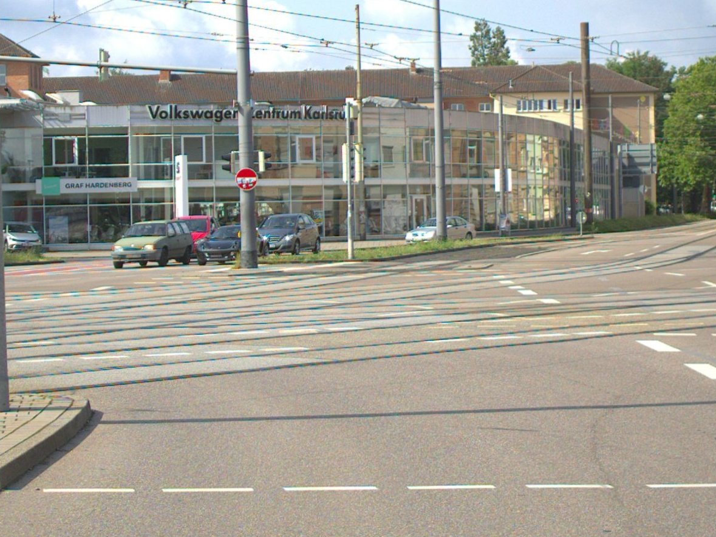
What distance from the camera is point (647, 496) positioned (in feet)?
39.0

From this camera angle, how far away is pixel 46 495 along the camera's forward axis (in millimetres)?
11645

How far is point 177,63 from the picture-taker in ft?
188

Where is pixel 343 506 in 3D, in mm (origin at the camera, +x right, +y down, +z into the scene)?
(-82, 1291, 11389)

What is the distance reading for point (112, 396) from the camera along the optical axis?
1774 cm

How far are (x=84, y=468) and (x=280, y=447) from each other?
5.93 feet

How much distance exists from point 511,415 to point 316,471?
3.99 m

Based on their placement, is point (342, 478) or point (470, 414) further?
point (470, 414)

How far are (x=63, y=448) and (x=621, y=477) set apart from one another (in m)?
3.56

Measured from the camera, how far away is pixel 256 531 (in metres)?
10.4

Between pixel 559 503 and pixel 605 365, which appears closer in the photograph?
pixel 559 503

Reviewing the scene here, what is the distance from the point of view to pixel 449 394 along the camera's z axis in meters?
18.2

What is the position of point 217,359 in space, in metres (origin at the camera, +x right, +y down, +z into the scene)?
(-1.49, 0.96, 22.03)

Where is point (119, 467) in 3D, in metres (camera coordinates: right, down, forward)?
(-1.48, 1.23, 12.91)

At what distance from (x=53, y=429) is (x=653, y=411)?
17.3 ft

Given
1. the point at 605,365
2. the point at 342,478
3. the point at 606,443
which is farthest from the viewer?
the point at 605,365

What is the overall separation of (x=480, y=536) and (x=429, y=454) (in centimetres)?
356

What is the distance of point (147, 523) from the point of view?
10687mm

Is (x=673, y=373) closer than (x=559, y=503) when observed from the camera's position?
No

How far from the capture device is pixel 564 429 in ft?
50.9

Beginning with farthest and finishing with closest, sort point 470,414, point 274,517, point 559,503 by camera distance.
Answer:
point 470,414
point 559,503
point 274,517

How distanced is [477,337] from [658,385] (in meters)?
6.11

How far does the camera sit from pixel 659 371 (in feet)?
66.9
